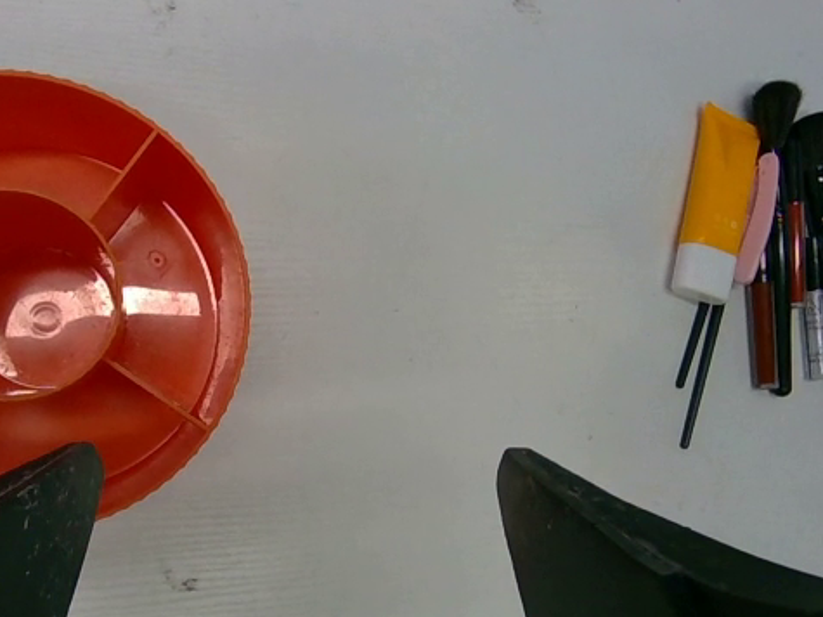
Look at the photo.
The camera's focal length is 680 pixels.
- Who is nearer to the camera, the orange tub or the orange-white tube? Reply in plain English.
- It looks like the orange tub is nearer.
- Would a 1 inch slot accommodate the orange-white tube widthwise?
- No.
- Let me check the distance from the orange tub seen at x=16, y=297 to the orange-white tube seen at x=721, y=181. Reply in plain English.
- About 15.0 inches, straight-line.
